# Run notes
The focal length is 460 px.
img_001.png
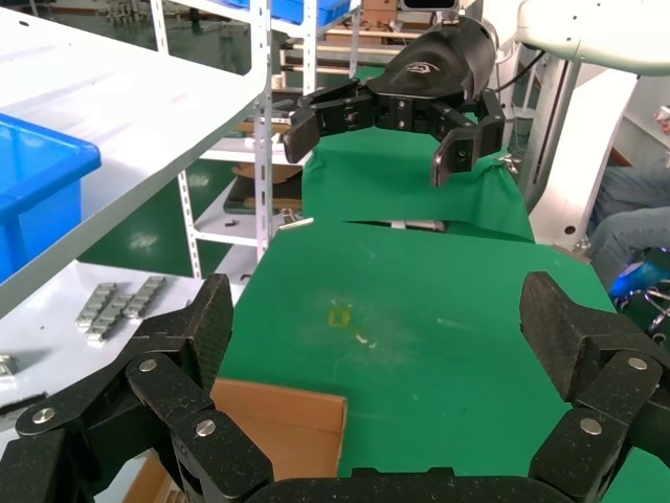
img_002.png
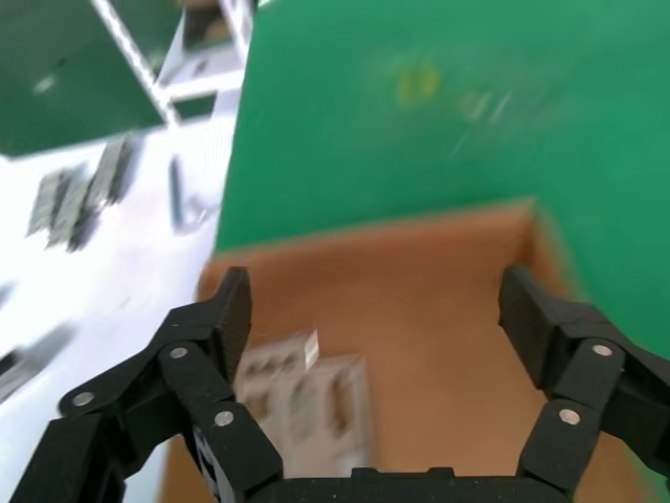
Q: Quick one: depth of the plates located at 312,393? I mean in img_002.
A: 0.247 meters
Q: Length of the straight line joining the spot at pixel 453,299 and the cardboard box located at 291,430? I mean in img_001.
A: 0.344 meters
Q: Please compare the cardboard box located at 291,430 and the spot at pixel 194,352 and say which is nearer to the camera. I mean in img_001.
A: the spot at pixel 194,352
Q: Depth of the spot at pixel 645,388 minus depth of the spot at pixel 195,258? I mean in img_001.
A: -1.651 meters
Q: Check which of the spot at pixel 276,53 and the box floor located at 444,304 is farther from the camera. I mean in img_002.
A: the spot at pixel 276,53
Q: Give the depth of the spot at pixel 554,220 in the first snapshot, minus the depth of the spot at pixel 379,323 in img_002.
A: 1.643 meters
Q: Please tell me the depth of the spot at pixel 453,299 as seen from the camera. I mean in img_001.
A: 0.732 meters
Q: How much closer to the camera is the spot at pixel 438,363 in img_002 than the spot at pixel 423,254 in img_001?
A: 0.594 meters
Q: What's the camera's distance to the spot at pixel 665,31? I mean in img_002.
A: 0.369 meters
